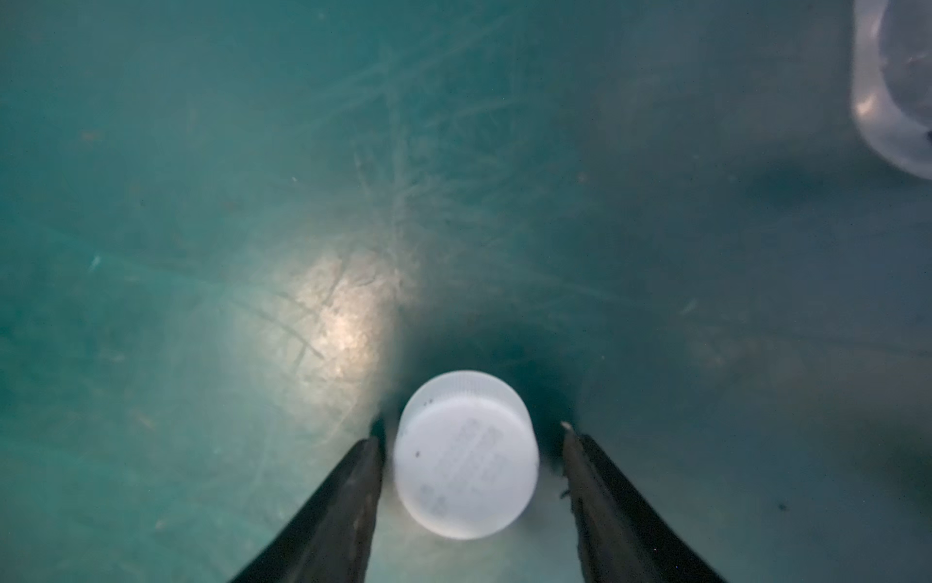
Is the white cap located at column 467, row 458 small enough across to fit a 0.053 meters opening?
Yes.

From this vantage point, how far off is the white cap located at column 467, row 458? A rough figure will do. Tell me briefly.
Estimated at 0.08 meters.

